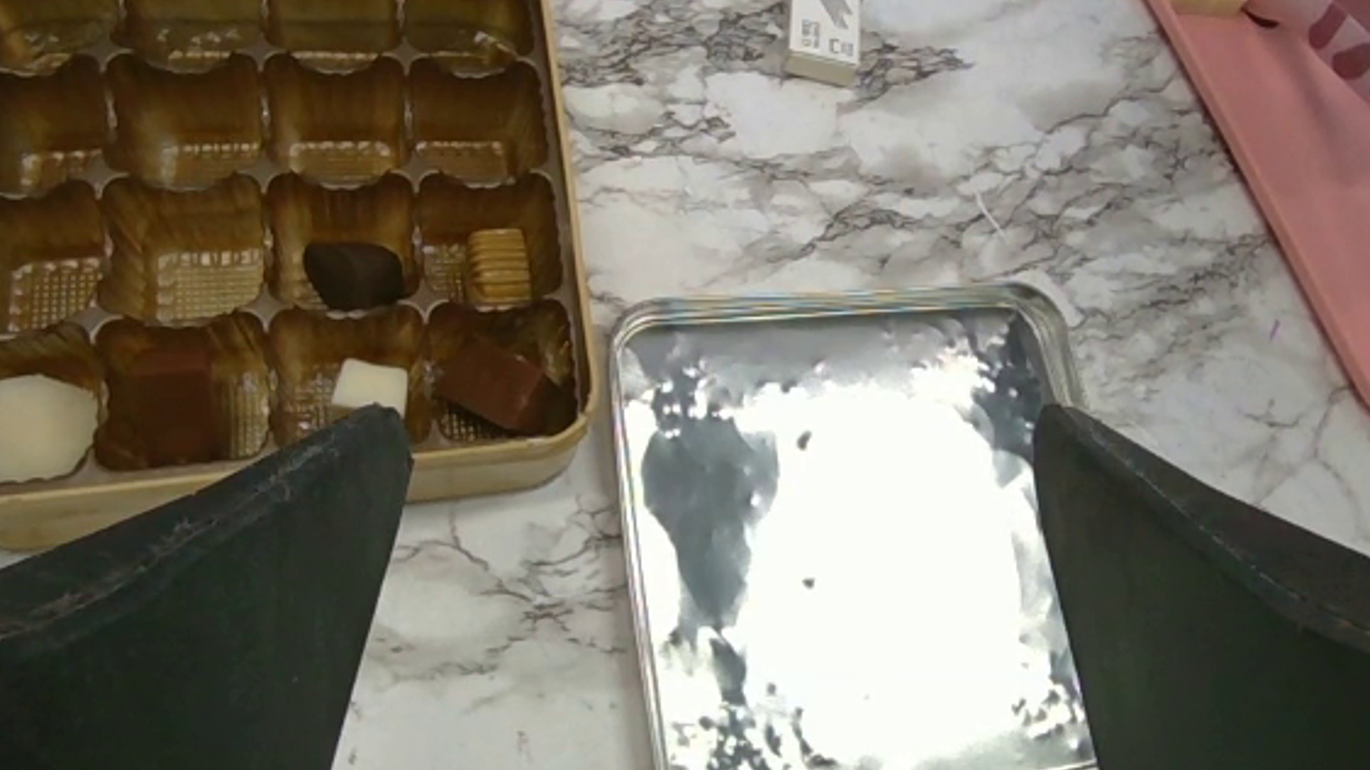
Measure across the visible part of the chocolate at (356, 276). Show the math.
Actual size ≈ 3.0 cm
Edge pixels: (308, 276), (403, 276)
Size in the image = 403 - 308 = 95 px
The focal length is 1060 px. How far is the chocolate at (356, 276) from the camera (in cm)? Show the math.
Depth = focal length × actual size / size in the image = 1060 × 3.0 / 95 = 33.5 cm
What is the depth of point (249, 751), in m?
0.102
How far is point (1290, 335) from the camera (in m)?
0.472
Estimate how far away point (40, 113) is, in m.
0.326
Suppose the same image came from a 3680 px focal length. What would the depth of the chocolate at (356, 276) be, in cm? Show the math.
Depth = focal length × actual size / size in the image = 3680 × 3.0 / 95 = 116.2 cm
